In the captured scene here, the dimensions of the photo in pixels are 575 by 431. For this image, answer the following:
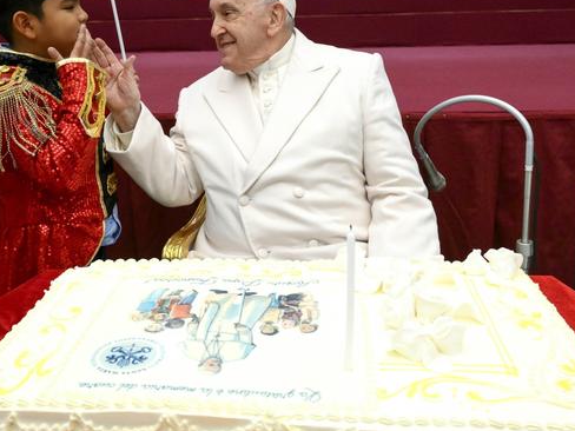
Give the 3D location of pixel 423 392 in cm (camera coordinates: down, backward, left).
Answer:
(24, -99, -18)

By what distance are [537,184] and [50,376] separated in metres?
1.34

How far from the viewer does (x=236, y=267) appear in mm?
1427

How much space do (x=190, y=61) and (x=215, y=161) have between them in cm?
136

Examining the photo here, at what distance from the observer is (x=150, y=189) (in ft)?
6.22

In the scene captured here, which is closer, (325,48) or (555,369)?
(555,369)

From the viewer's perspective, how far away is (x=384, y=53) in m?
3.30

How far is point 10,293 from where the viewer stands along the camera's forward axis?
151cm

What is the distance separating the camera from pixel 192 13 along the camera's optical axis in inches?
136

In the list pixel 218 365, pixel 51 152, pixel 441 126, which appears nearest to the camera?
pixel 218 365

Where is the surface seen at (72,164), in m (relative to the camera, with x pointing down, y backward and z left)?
(-0.12, -1.71, 0.52)

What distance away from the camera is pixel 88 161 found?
1.78 metres

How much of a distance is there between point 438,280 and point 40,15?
1.20 m

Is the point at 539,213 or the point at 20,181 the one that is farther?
the point at 539,213

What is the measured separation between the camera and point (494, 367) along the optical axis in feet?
3.45

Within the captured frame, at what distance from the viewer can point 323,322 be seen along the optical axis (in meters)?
1.17

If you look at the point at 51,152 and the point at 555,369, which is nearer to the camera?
the point at 555,369

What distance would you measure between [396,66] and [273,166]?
134 centimetres

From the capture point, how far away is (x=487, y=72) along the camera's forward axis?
9.39ft

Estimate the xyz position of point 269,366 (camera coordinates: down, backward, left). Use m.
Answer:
(0.22, -1.03, 0.03)

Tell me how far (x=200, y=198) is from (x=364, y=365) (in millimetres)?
1276

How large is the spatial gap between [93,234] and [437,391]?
111 centimetres

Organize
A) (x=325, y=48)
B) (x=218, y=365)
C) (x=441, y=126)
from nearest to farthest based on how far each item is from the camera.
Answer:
(x=218, y=365) < (x=325, y=48) < (x=441, y=126)
